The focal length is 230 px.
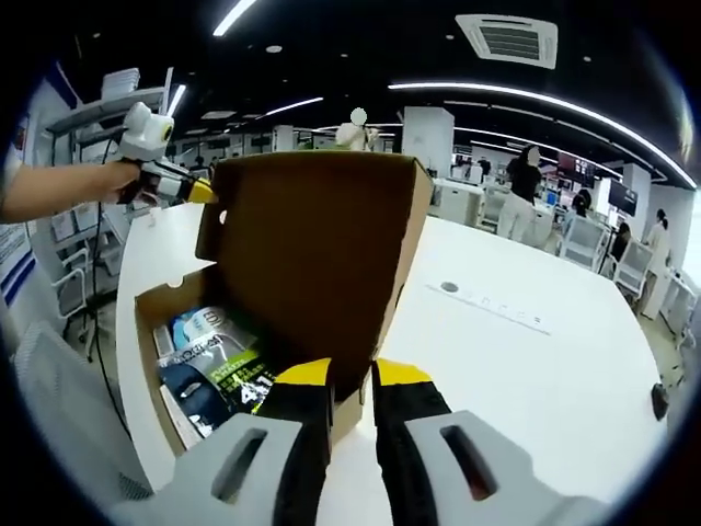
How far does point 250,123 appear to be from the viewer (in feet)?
16.834

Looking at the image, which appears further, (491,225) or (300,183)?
(491,225)

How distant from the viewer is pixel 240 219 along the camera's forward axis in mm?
282

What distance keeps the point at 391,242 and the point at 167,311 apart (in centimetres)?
34.0

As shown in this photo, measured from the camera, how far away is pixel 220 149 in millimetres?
5080

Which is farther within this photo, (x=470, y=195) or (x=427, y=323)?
(x=470, y=195)

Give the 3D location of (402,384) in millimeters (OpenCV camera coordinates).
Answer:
(20, 50, 82)

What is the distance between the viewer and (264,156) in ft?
0.689

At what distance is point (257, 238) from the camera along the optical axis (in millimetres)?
258

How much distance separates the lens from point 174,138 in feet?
13.839

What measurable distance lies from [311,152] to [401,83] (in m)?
4.634

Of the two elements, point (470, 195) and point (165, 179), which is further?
point (470, 195)

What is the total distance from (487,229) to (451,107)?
3816 mm

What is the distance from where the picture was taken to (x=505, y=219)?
2.224 meters

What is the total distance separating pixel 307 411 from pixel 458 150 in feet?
22.383

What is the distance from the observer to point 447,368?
270 mm

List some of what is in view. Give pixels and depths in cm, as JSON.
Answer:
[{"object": "raised lid", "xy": [318, 263], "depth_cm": 20.1}]

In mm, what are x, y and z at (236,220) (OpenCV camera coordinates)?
(-160, -53, 289)
